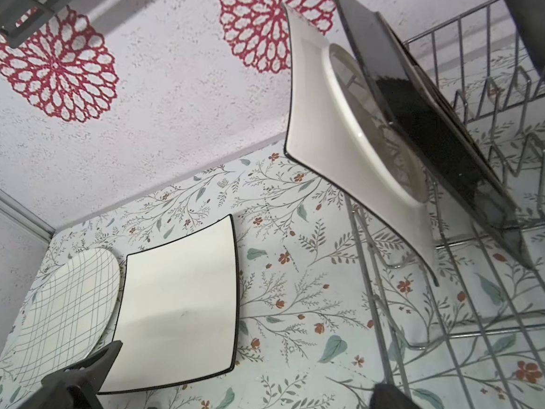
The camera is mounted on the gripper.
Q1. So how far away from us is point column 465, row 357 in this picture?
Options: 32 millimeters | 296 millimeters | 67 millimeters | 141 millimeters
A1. 296 millimeters

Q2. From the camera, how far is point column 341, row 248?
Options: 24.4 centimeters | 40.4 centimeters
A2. 40.4 centimeters

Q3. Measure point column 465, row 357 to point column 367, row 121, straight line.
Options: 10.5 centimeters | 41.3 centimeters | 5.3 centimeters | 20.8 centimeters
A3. 20.8 centimeters

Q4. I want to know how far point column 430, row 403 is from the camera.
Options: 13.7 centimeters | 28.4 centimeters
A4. 28.4 centimeters

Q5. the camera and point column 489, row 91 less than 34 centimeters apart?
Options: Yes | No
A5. No

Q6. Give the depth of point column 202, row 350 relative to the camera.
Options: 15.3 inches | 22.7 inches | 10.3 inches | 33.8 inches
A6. 15.3 inches

